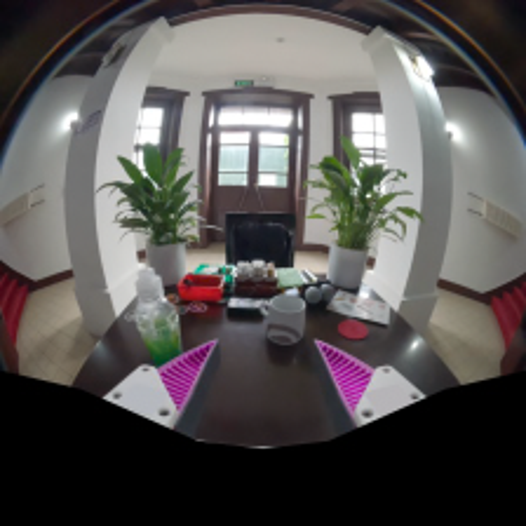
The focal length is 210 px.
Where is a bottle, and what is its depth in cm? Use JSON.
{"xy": [158, 320], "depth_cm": 26.1}
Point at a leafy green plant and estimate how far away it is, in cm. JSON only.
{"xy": [351, 217], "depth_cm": 70.0}
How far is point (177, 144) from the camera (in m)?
2.897
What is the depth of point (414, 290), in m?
1.162
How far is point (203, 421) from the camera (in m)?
0.249
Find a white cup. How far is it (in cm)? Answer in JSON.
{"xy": [285, 315], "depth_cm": 43.4}
